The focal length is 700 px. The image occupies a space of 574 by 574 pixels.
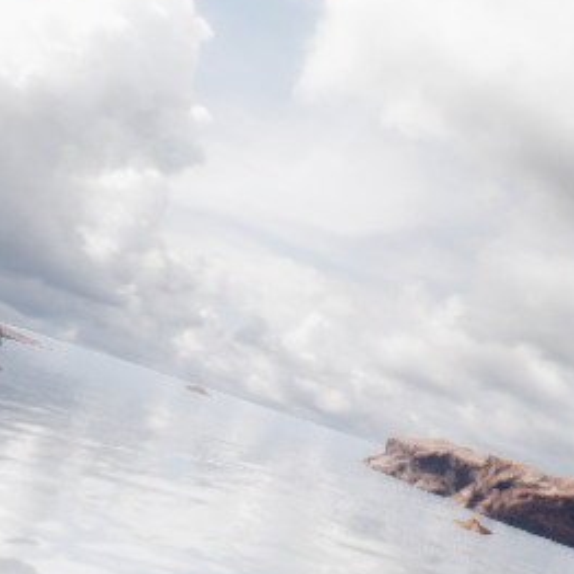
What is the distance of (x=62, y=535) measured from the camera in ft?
161

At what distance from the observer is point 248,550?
202 feet

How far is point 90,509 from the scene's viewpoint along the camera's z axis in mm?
58573

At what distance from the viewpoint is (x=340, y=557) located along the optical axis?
232 ft

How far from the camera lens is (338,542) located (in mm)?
78816

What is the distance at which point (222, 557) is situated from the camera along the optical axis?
185 ft

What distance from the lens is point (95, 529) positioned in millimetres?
53215
